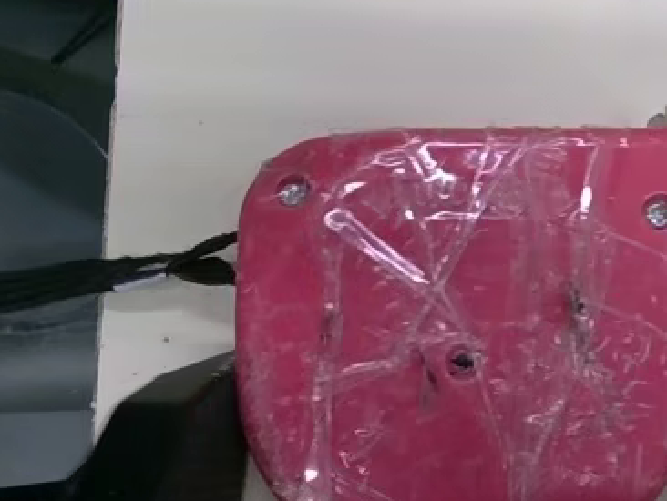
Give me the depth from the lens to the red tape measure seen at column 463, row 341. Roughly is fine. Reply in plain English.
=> The camera sees the red tape measure seen at column 463, row 341 at a depth of 82 mm.
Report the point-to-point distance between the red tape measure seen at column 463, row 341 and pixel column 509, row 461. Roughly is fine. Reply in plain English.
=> In the real scene, the red tape measure seen at column 463, row 341 and pixel column 509, row 461 are separated by 15 mm, point to point.
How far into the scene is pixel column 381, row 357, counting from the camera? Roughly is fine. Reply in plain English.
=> Pixel column 381, row 357 sits 82 mm from the camera.
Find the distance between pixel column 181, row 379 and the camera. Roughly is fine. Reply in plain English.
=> The z-distance from the camera to pixel column 181, row 379 is 87 mm.
